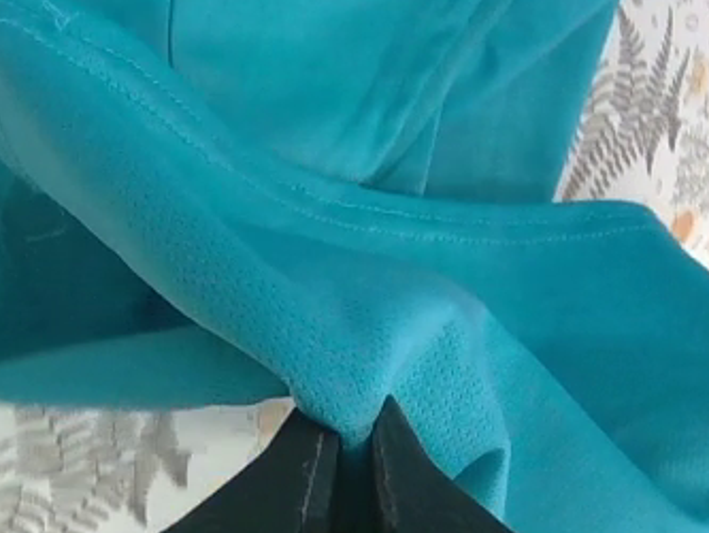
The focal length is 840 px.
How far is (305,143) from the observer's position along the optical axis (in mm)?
271

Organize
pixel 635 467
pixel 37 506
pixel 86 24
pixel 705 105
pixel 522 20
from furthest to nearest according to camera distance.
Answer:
pixel 705 105, pixel 522 20, pixel 37 506, pixel 635 467, pixel 86 24

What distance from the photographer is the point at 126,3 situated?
22.8 centimetres

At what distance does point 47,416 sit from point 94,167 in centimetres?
12.5

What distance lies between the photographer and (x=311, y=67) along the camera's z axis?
27.0 cm

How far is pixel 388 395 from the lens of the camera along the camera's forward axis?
0.449 feet

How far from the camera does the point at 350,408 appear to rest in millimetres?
127

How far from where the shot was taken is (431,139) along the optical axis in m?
0.301

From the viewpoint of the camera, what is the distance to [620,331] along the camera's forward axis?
266 mm

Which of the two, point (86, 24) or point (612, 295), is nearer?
point (86, 24)

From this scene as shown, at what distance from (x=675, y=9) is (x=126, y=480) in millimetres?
312

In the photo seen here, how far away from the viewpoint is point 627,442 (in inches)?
8.86

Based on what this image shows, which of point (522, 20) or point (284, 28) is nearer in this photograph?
point (284, 28)

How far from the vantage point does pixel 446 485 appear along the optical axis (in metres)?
0.098

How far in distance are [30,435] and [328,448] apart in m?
0.175

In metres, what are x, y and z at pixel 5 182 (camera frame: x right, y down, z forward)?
(-0.091, -0.022, 0.218)

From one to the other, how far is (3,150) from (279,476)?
120 millimetres

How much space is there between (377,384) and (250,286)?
0.096ft

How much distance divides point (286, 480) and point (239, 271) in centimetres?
5.7

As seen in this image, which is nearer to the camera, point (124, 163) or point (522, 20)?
point (124, 163)

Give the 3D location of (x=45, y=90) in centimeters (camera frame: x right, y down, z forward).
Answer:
(-6.3, -3.5, 17.1)

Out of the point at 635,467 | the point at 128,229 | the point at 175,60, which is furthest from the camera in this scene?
the point at 175,60

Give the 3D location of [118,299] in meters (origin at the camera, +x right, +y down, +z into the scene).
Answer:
(-0.067, 0.009, 0.237)
